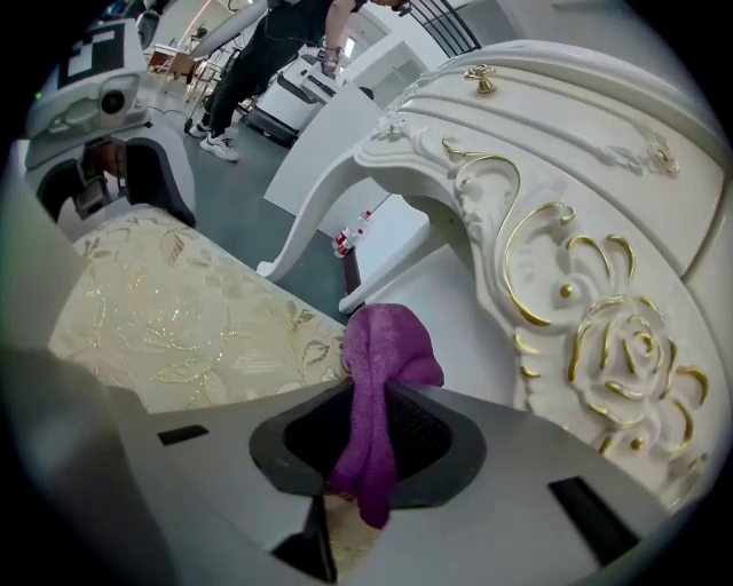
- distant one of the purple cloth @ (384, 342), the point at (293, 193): The point at (293, 193)
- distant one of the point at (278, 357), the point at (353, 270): The point at (353, 270)
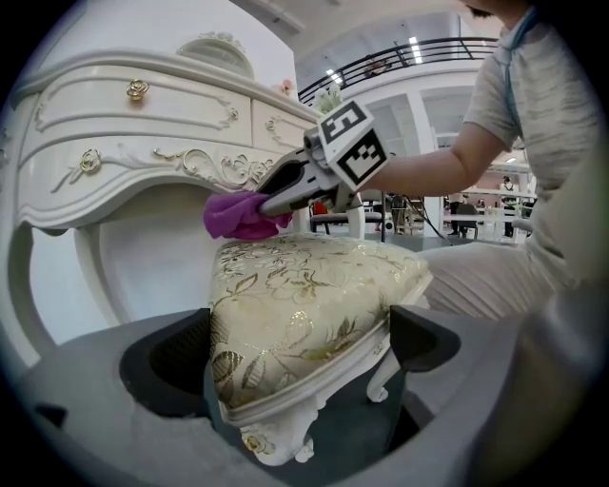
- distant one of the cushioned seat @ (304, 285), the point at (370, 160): The point at (370, 160)
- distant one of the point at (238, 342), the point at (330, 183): The point at (330, 183)
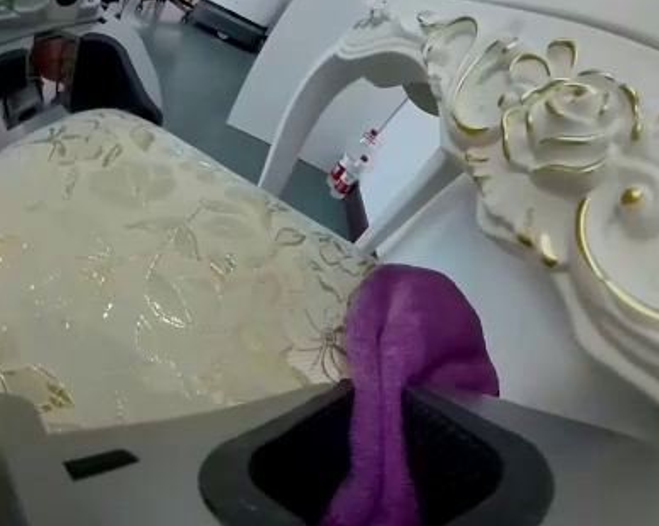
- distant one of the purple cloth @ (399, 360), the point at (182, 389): The purple cloth @ (399, 360)
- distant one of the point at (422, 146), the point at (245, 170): The point at (245, 170)
